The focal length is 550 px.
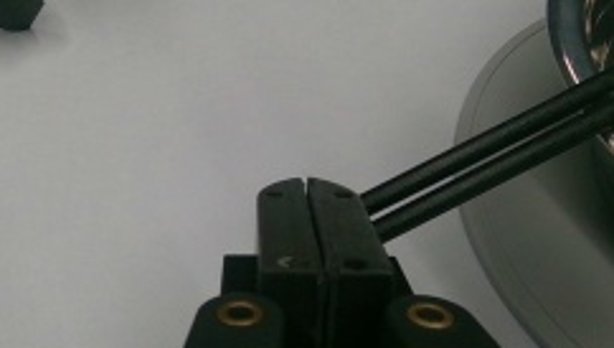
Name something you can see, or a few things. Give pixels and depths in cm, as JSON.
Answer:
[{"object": "flat grey round plate", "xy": [523, 260], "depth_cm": 15.3}]

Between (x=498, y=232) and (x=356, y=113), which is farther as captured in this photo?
(x=356, y=113)

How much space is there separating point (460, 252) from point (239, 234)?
0.206ft

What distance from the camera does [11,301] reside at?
0.150m

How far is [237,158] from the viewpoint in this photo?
6.98 inches

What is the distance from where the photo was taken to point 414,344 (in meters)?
0.067

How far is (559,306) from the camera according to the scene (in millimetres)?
146

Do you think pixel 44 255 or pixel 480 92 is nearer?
pixel 44 255

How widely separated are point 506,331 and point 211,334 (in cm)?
10.5

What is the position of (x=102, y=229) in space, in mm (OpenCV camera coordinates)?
(-63, 17, 163)

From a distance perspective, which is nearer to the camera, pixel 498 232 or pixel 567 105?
pixel 567 105

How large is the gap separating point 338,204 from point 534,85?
0.120 metres

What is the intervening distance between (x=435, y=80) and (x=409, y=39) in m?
0.021

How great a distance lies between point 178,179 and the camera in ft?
0.568

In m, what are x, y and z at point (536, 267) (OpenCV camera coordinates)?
(0.060, 0.025, 0.152)

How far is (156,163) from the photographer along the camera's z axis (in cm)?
17.6

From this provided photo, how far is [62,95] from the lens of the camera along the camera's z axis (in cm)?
19.4

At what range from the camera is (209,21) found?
213 millimetres
